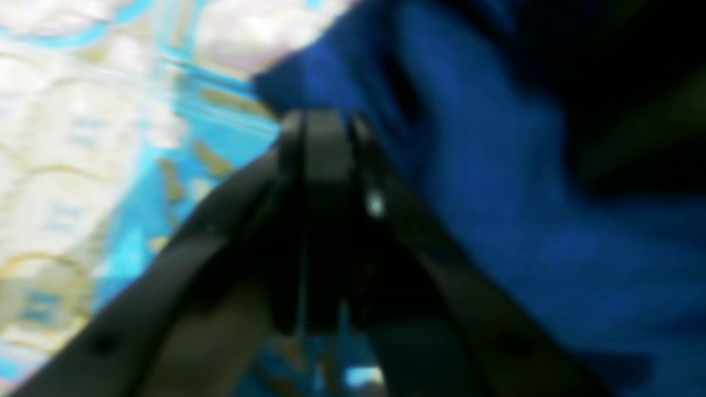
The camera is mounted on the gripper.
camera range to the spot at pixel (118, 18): 15.9 centimeters.
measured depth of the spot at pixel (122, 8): 15.9 centimeters.
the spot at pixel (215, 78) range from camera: 16.3 centimeters.
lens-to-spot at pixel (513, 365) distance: 6.2 centimeters.
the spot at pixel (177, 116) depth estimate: 16.2 centimeters.
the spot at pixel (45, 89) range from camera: 15.7 centimeters.
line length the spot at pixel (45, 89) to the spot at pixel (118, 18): 3.2 centimeters.
